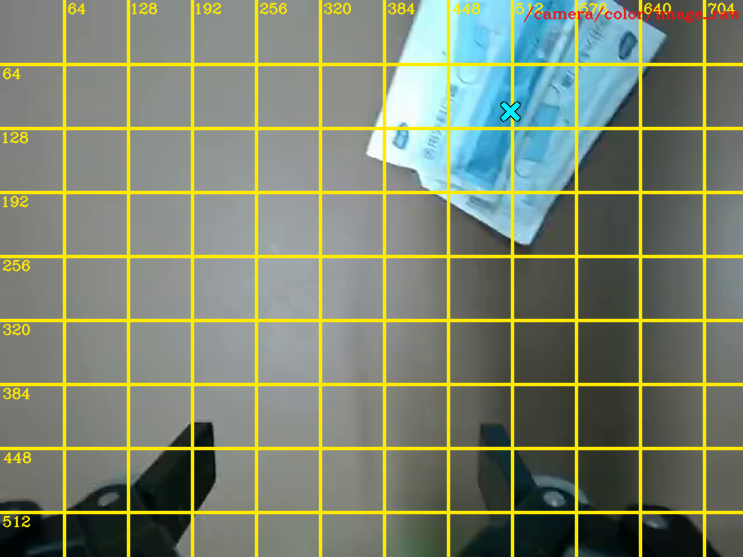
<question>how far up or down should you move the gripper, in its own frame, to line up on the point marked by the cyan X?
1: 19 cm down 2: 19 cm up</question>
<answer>2</answer>
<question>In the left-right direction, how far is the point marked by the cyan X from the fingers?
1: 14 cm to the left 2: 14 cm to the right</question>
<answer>2</answer>
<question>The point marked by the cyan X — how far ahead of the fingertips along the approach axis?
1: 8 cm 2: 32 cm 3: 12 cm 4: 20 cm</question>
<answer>2</answer>
